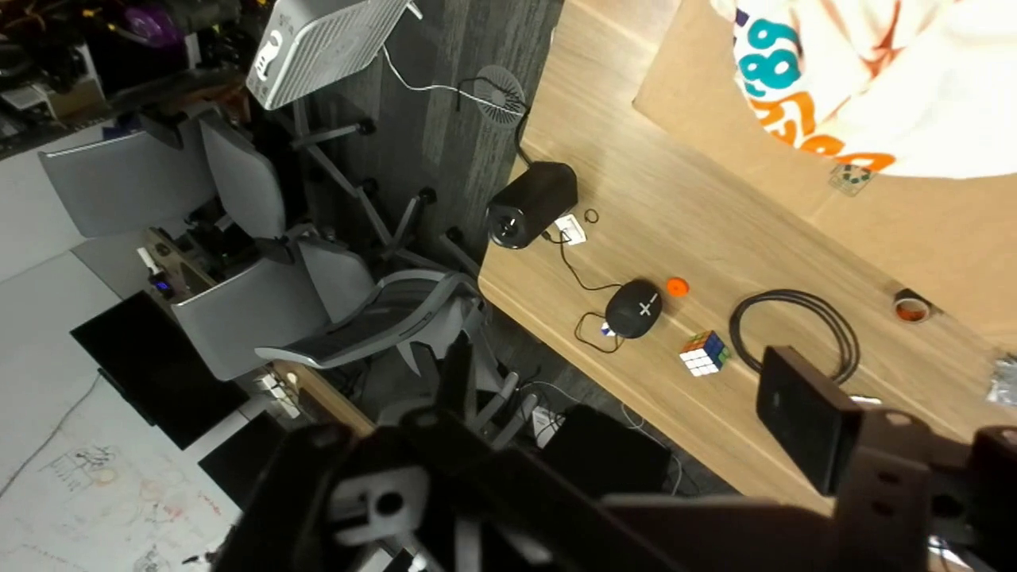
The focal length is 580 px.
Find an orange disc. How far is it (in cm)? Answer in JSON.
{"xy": [676, 284], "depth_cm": 111.3}
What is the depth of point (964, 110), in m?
0.45
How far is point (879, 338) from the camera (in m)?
0.94
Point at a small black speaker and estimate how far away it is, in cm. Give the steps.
Location: (538, 197)
Edges: (491, 237), (571, 169)
Size in the image = sqrt((571 - 491)^2 + (237 - 169)^2) = 105 px
True size ≈ 20.0 cm
Depth = focal length * true size / size in the image = 580 * 20.0 / 105 = 110.5 cm
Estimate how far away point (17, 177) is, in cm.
268.4
